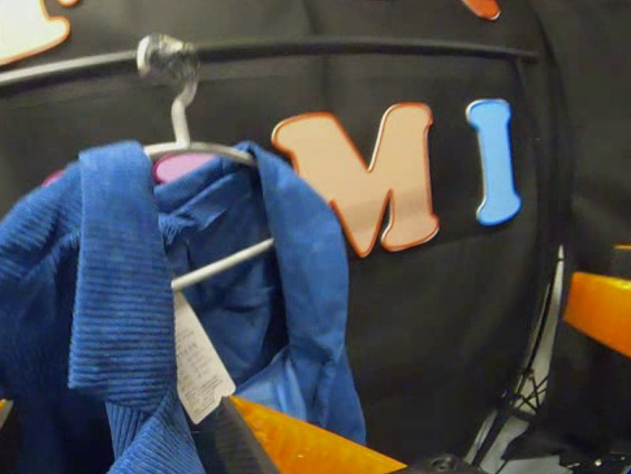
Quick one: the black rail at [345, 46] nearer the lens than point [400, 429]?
Yes
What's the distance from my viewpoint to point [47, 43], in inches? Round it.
20 in
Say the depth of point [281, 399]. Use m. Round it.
0.35 m
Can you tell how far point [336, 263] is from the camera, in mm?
333 mm
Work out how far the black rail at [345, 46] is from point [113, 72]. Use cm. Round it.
19 cm
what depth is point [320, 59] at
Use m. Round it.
0.68 m
